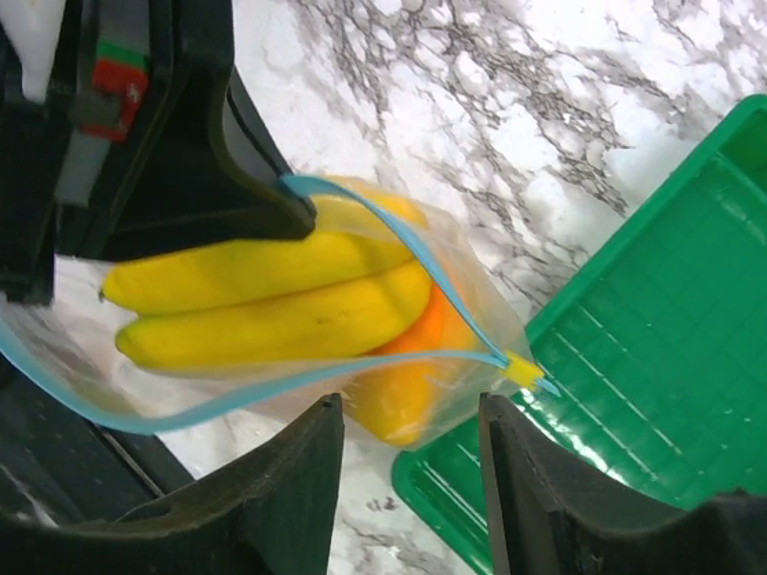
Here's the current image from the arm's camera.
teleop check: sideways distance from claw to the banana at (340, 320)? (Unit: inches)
Should be 1.4 in left.
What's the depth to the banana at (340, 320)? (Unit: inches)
It's about 9.5 in away.
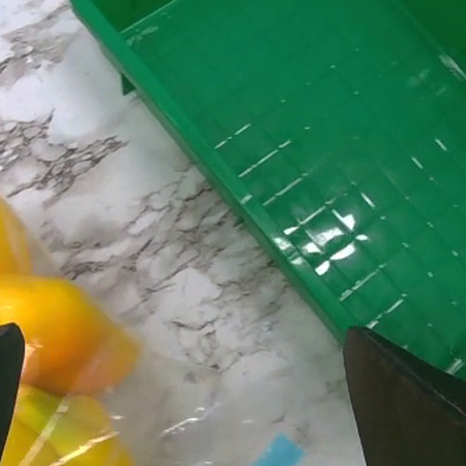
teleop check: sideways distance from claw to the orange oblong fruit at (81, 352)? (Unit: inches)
Should be 2.1 in left.
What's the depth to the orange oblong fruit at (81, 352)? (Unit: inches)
It's about 10.3 in away.
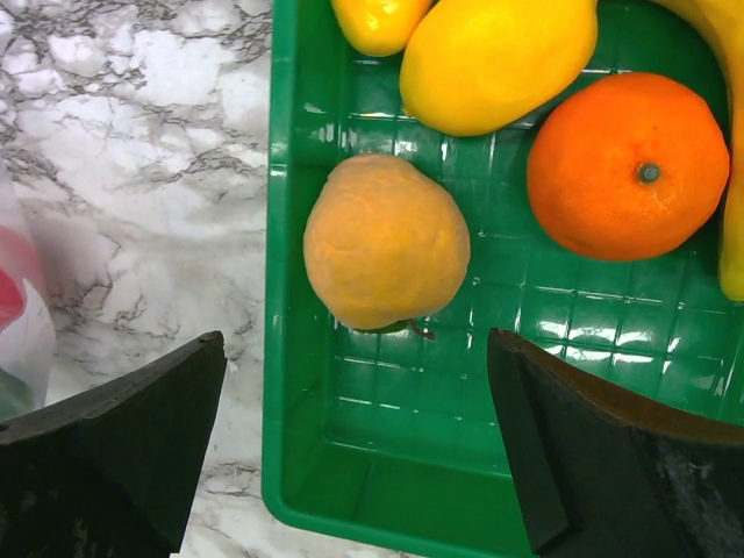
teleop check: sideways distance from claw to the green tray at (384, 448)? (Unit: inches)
Should be 0.4 in right.
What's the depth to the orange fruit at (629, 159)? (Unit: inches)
It's about 6.4 in away.
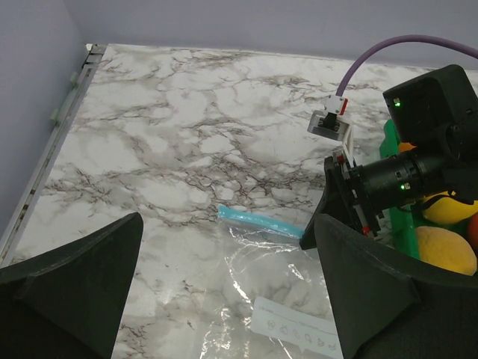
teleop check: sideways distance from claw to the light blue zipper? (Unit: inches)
Should be 0.7 in left.
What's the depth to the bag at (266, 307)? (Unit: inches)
It's about 15.3 in away.
